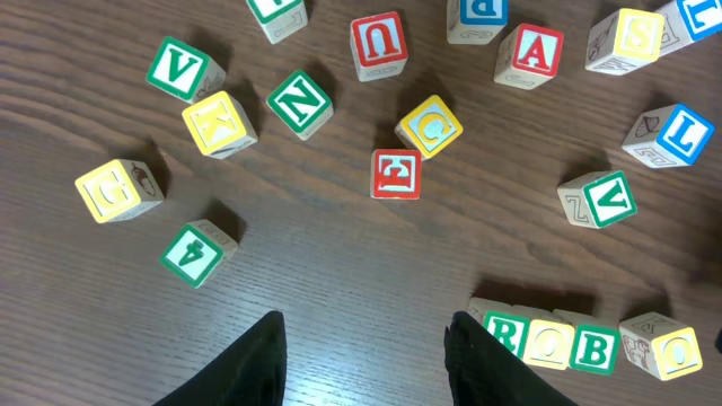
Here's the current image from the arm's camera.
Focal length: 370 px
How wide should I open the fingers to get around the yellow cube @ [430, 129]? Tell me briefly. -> 3.4 cm wide.
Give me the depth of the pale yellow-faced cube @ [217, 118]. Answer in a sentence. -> That's 22.0 cm.
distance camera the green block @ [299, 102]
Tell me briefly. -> Estimated at 22.2 cm.
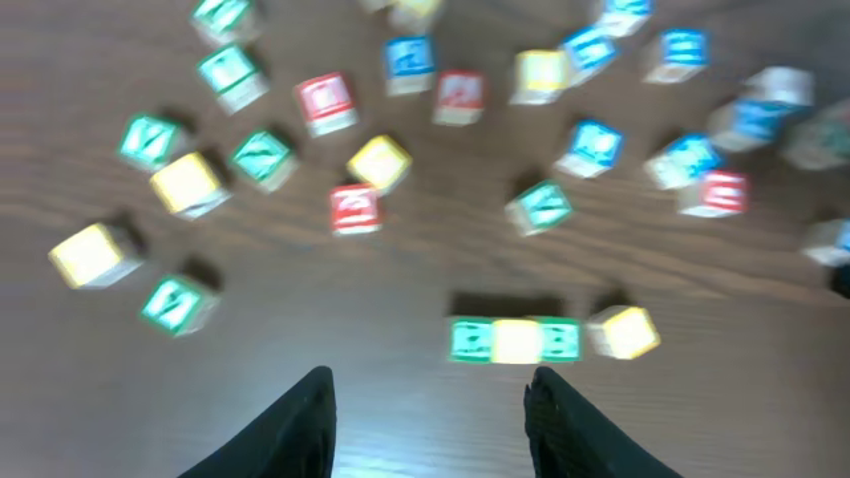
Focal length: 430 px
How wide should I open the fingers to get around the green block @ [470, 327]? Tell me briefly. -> 2.9 cm wide.
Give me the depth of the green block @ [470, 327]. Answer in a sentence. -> That's 30.1 cm.
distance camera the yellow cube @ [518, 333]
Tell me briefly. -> Estimated at 30.4 cm.
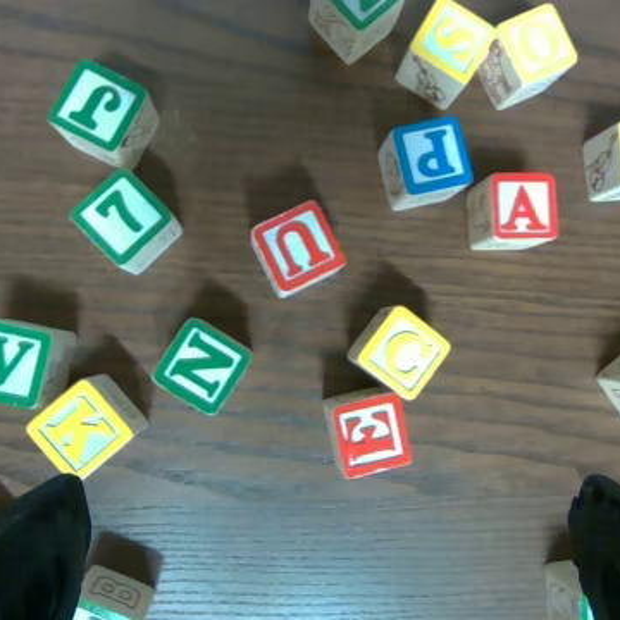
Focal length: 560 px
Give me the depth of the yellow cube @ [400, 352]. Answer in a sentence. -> That's 23.2 cm.
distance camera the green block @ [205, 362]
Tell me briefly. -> Estimated at 22.2 cm.
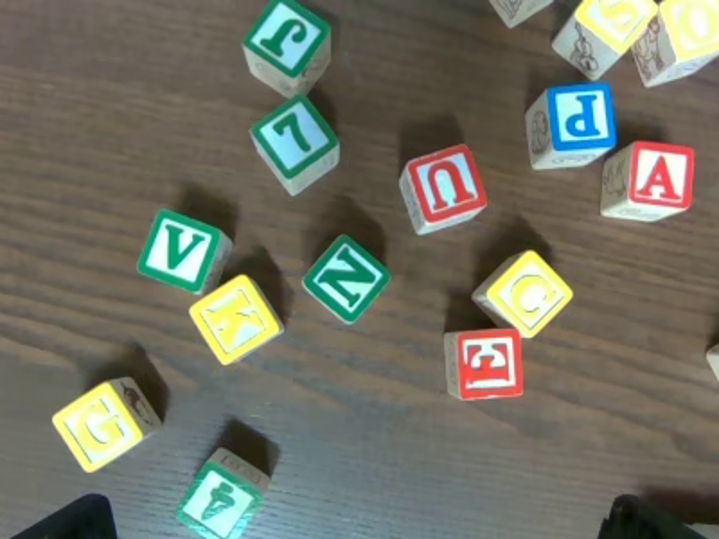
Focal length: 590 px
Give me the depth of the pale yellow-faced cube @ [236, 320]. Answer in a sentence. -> That's 25.7 cm.
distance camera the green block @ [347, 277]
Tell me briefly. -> Estimated at 25.9 cm.
